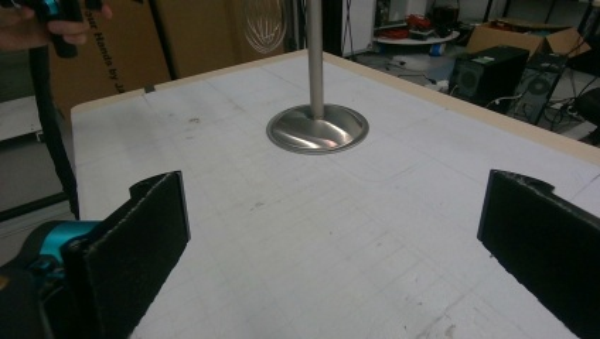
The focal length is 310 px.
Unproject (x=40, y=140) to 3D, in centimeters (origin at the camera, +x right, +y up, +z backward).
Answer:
(-154.2, 17.1, -181.6)

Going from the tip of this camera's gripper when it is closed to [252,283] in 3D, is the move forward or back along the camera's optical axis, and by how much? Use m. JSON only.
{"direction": "forward", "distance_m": 0.135}

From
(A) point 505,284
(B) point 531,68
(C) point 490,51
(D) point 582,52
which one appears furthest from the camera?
(D) point 582,52

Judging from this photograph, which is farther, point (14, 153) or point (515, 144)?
point (14, 153)

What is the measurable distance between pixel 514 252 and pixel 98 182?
42.5 cm

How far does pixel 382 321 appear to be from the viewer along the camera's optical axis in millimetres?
216

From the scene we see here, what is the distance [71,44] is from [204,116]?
0.643 ft

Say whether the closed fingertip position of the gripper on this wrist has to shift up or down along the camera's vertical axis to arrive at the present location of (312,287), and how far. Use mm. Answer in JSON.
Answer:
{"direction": "down", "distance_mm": 87}

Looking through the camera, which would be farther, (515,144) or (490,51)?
(490,51)

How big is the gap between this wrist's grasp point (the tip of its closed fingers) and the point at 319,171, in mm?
254

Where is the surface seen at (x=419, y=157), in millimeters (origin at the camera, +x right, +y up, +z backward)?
(147, 14, -376)

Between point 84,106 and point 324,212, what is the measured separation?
0.538 metres

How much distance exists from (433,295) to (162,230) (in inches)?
8.55

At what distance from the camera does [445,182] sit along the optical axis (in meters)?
0.335

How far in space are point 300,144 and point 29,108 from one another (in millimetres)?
2489

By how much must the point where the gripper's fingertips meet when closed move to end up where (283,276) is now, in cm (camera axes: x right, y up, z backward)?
(-2.2, -8.1, -13.9)

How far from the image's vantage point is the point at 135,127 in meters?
0.491

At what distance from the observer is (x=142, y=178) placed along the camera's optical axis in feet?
1.237

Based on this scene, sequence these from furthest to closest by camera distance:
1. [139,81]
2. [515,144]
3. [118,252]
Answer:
[139,81], [515,144], [118,252]

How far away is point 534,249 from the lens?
68 millimetres

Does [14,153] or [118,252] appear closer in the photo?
[118,252]

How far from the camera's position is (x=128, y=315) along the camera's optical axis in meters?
0.064

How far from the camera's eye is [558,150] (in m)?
0.371

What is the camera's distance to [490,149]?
1.249ft

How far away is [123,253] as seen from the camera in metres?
0.064

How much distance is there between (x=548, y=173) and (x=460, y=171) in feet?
0.303

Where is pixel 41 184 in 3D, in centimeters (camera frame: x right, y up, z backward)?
(-122.9, -7.3, -145.5)
